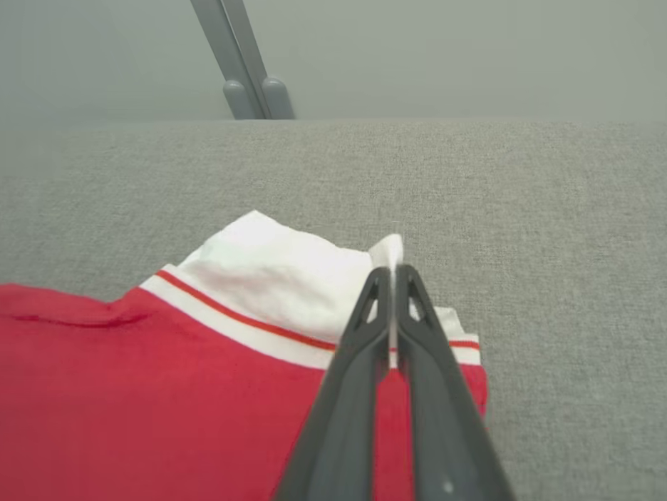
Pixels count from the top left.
I'm trying to tell which is farther from the camera, the surface at (653, 360) or the surface at (529, 126).
Answer: the surface at (529, 126)
Could you figure out which of the surface at (232, 36) and the surface at (517, 380) is farther away?
Answer: the surface at (232, 36)
Range to the surface at (308, 199)? Give it in centimetres.
Answer: ~22.9cm
